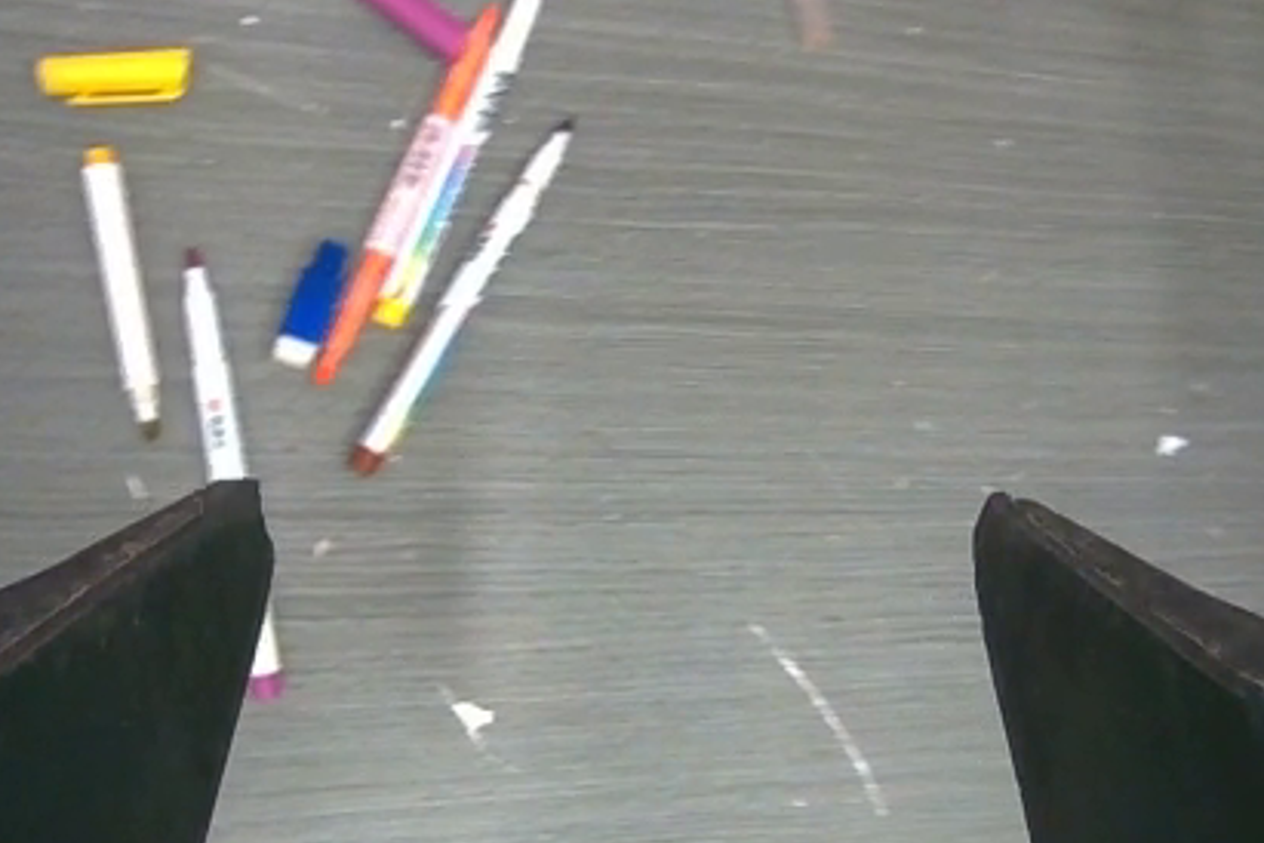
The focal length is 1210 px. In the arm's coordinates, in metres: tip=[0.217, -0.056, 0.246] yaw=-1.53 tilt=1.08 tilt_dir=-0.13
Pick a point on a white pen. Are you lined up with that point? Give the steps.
White pen: at (106, 198)
Spot straight below the gripper: (403, 547)
Gap right in the picture: about -0.092 m
Gap up in the picture: about 0.100 m
Picture right, in the arm's axes = (cos(yaw), sin(yaw)) = (cos(-1.53), sin(-1.53)) = (0.041, -0.999)
Picture up, in the arm's axes = (-sin(yaw), cos(yaw)) = (0.999, 0.041)
Move = gap right * picture right + gap up * picture up = -0.092 * (0.041, -0.999) + 0.100 * (0.999, 0.041) = (0.096, 0.096) m
Goal = tip + move = (0.217, -0.056) + (0.096, 0.096) = (0.313, 0.040) m
Distance to move = sqrt(0.096^2 + 0.096^2) = 0.136 m
Lined up (within 0.02 m)? 0.136 >= 0.02, so no
